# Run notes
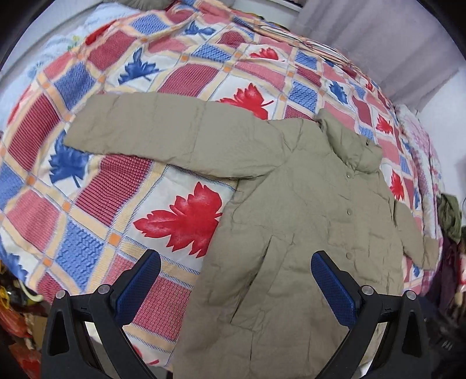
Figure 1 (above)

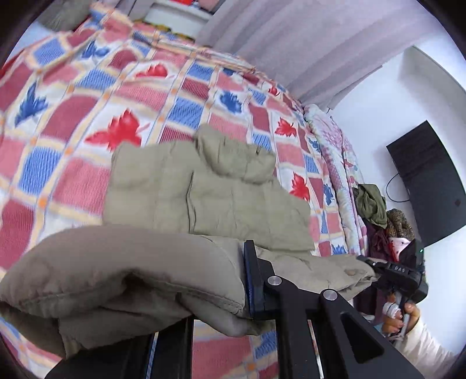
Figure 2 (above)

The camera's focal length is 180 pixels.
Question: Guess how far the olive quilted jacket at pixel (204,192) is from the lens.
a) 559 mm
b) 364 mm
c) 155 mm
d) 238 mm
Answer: b) 364 mm

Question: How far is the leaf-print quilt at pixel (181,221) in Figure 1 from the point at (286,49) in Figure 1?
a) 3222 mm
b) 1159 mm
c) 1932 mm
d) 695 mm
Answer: d) 695 mm

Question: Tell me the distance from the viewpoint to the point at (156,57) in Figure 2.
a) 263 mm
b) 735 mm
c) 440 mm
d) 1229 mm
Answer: c) 440 mm

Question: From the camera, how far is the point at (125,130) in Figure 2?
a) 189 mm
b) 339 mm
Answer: b) 339 mm

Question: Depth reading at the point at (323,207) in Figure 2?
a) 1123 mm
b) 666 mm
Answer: b) 666 mm

